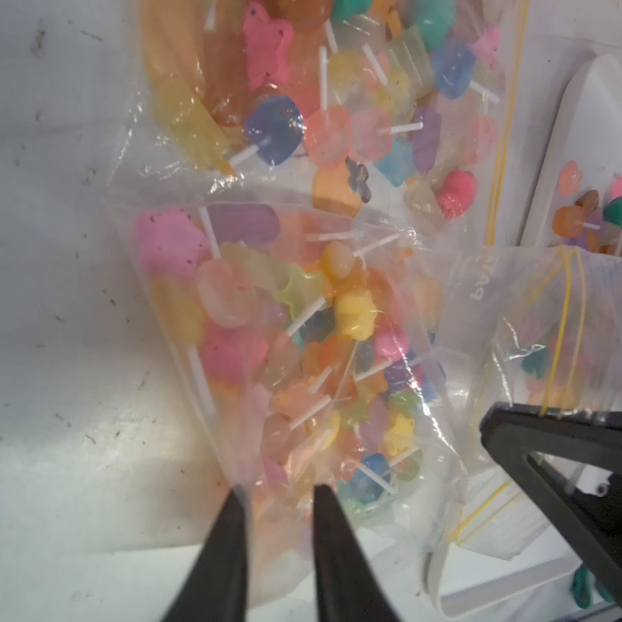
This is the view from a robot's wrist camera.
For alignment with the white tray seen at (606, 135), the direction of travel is right.
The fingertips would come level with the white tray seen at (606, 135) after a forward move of 23.1 centimetres.
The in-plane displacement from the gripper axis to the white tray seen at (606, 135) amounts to 24.6 centimetres to the right and 7.7 centimetres up.
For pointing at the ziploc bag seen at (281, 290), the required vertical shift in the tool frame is up.
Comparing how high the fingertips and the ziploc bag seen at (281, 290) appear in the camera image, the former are lower.
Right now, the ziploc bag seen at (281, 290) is 6.6 centimetres from the gripper tips.
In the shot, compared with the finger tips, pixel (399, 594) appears lower.
